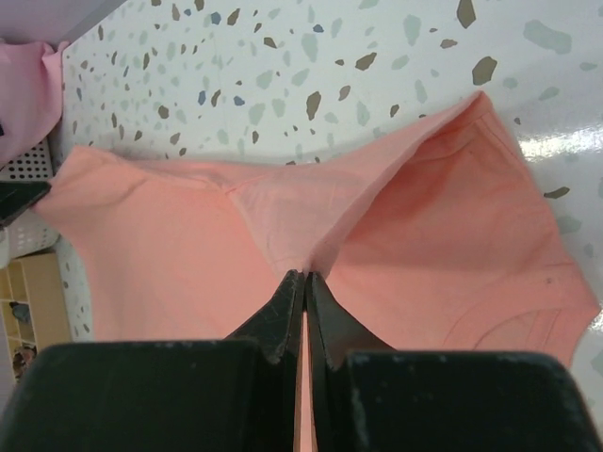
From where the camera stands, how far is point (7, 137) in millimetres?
533

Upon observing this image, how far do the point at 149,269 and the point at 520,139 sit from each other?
1.500 feet

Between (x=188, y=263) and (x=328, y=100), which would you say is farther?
(x=188, y=263)

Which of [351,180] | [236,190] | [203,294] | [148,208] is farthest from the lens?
[148,208]

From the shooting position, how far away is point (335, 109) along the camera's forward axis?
0.319 metres

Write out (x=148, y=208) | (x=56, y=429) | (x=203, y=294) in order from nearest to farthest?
(x=56, y=429) < (x=203, y=294) < (x=148, y=208)

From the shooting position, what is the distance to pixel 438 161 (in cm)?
27.2

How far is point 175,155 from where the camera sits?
44.6 centimetres

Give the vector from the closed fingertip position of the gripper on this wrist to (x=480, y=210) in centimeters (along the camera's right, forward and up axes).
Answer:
(12.4, 11.6, 3.3)

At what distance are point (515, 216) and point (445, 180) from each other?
0.177 feet

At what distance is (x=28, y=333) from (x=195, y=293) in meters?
0.469

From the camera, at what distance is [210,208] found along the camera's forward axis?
41.9 centimetres

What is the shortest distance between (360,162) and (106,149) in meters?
0.410

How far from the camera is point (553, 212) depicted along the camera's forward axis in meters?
0.241

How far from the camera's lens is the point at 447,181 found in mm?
274

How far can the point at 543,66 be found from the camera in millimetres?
233

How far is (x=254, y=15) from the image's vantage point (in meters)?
0.353

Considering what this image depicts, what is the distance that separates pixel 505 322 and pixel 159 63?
0.453 m

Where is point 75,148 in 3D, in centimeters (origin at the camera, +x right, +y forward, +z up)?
(-31.4, 49.4, 11.3)

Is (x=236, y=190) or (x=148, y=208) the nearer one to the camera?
(x=236, y=190)

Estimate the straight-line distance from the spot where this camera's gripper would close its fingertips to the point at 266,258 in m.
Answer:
0.220

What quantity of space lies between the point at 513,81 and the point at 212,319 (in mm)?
379

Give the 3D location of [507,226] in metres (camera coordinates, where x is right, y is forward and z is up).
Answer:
(0.138, 0.257, 0.004)

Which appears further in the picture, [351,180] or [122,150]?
[122,150]

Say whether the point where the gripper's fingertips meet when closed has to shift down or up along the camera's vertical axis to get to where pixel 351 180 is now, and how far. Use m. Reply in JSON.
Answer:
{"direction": "up", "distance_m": 0.059}

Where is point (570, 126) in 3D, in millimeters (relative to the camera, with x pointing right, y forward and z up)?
(164, 230, 66)

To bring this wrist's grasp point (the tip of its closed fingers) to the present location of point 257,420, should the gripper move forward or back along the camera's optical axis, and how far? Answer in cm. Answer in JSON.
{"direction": "back", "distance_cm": 10.6}
